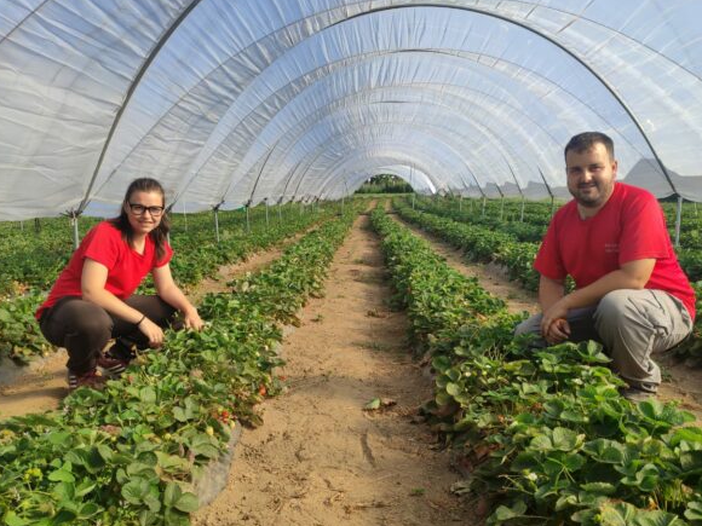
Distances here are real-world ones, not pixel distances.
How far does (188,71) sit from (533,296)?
6188mm

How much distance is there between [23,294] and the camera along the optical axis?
793 centimetres

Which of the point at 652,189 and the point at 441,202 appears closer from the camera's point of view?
the point at 652,189

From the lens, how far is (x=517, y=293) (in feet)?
30.0

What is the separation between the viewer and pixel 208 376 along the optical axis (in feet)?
12.2

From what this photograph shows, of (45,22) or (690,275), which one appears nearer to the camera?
(45,22)

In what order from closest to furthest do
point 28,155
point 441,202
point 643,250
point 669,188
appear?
point 643,250 < point 28,155 < point 669,188 < point 441,202

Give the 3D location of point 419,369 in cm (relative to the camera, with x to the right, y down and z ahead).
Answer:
(63, 98, 513)

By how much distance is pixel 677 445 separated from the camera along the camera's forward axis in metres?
2.35

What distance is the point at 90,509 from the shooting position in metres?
2.10

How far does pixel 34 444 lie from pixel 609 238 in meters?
3.63

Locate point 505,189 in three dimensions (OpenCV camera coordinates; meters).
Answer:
(6.09, -2.90, 22.16)

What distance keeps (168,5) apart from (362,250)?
397 inches

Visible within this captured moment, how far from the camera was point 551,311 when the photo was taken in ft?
13.2

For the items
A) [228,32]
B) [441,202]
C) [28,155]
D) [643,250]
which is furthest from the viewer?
[441,202]

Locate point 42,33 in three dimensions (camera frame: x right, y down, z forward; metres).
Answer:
(-2.95, -2.20, 5.45)

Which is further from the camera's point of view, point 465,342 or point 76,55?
point 76,55

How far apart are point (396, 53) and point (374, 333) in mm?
9150

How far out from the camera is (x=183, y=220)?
2738 cm

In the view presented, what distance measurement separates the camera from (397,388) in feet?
15.6

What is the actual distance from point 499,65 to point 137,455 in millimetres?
12150

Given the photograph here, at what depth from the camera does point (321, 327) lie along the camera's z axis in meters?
6.94

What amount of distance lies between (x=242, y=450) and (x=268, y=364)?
3.10 ft
